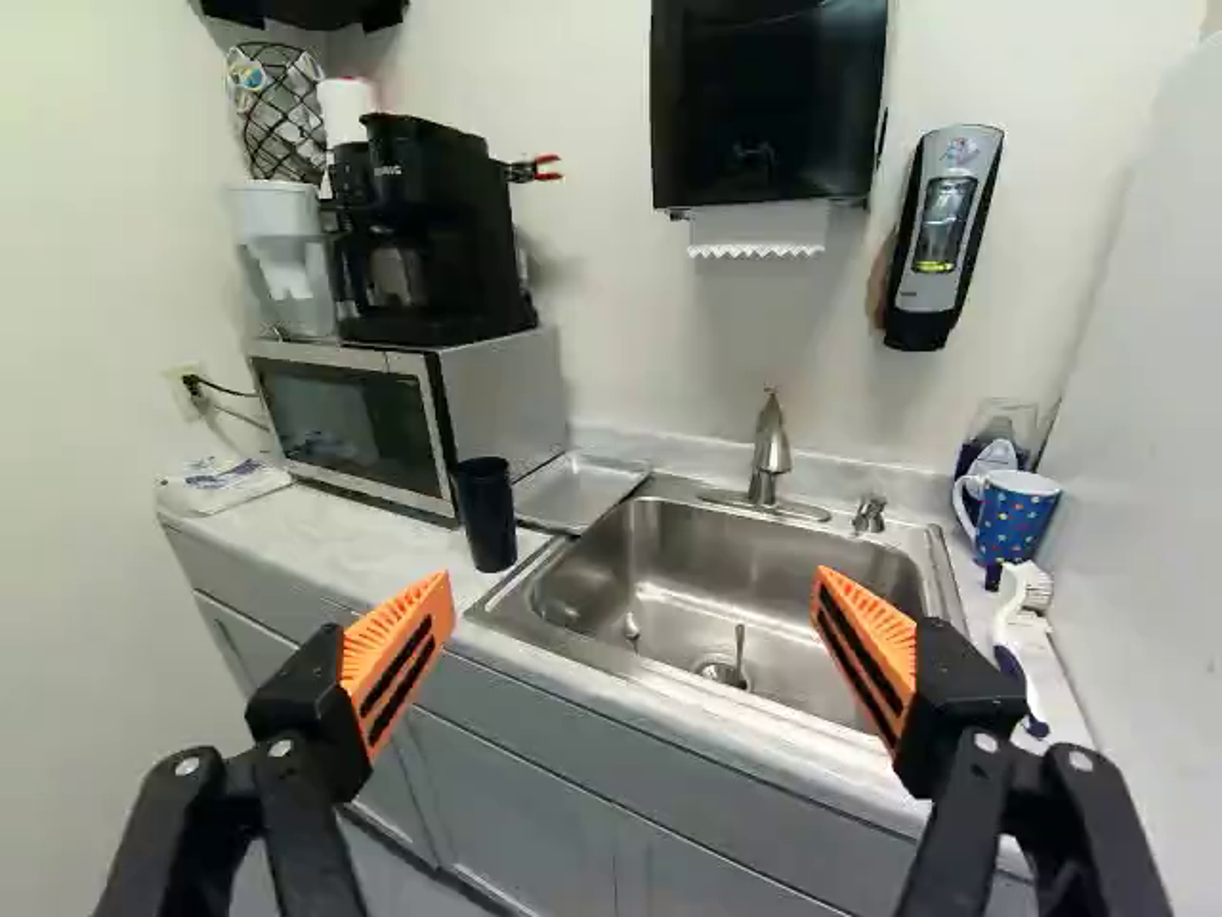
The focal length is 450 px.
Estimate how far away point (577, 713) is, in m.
0.517
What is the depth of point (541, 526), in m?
0.788
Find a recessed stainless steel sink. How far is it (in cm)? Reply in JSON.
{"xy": [613, 575], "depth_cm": 86.5}
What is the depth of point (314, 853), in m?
0.082
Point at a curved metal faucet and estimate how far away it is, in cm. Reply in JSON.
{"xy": [768, 455], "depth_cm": 64.8}
